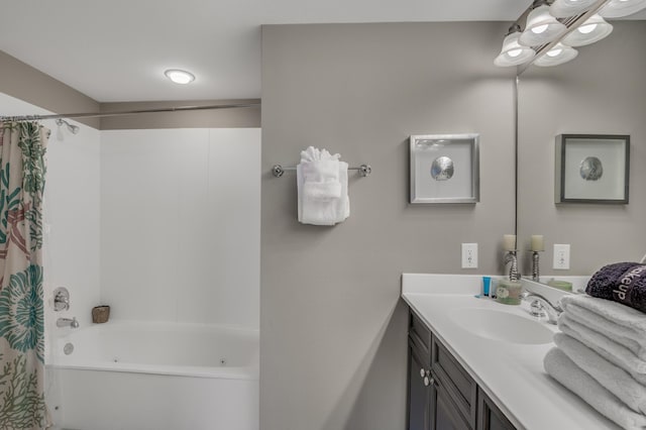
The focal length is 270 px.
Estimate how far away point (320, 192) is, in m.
1.357
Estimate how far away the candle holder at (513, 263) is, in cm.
143.9
